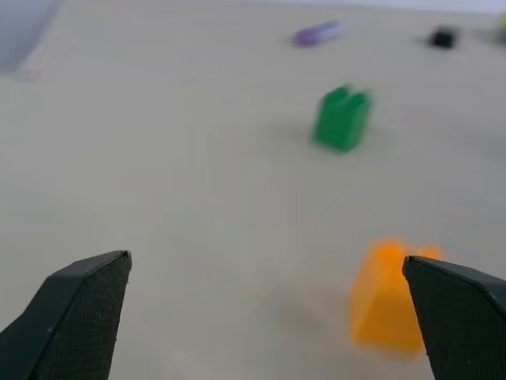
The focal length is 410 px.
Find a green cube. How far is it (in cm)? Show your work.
Location: (345, 110)
Edge pixels: (333, 148), (350, 87)
Apparent span = sqrt((350 - 333)^2 + (148 - 87)^2) = 63 px
True span: about 4.9 cm
Depth = focal length * true span / apparent span = 410 * 4.9 / 63 = 31.9 cm
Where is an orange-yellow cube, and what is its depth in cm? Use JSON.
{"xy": [375, 327], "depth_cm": 16.9}
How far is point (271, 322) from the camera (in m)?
0.179
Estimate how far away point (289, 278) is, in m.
0.201
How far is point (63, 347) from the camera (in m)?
0.064
